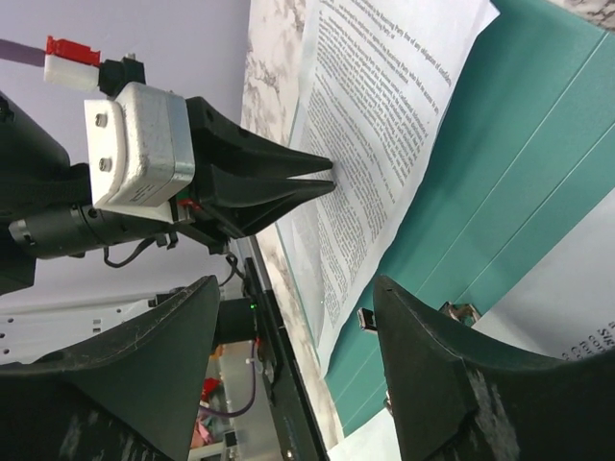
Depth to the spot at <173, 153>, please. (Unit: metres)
0.154 metres.
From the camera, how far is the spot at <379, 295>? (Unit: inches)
5.2 inches.
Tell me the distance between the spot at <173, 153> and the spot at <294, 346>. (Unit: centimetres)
31.6 centimetres.
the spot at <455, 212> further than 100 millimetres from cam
Yep.
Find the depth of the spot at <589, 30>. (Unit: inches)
4.6 inches.
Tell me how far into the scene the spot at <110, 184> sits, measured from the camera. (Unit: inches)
6.0 inches.
